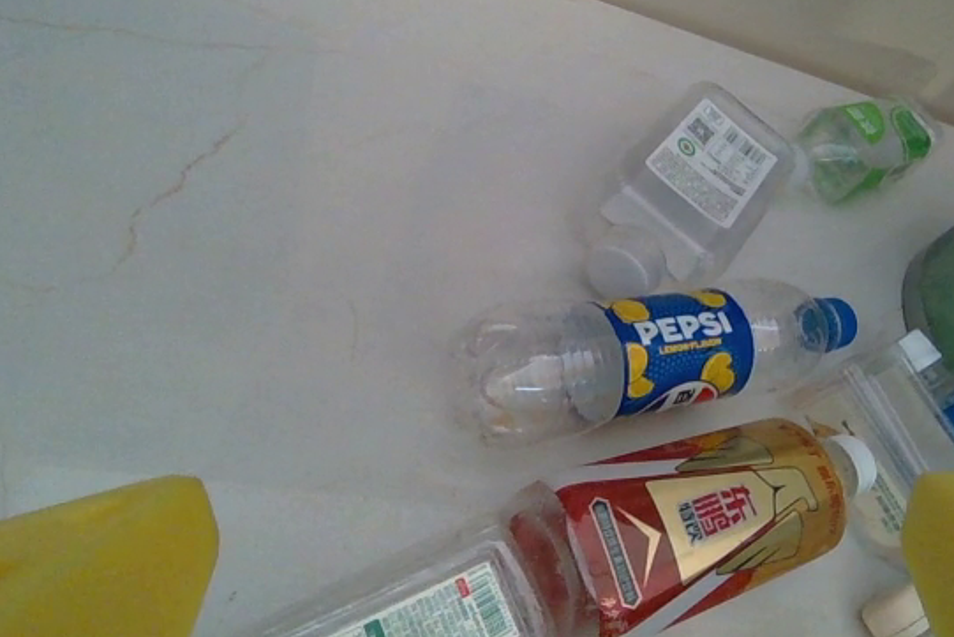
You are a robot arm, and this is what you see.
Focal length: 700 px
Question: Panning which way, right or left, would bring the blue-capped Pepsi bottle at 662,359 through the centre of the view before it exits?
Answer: Right

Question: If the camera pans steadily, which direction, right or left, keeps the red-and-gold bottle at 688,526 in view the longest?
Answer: Right

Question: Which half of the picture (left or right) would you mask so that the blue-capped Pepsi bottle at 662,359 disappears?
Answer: Right

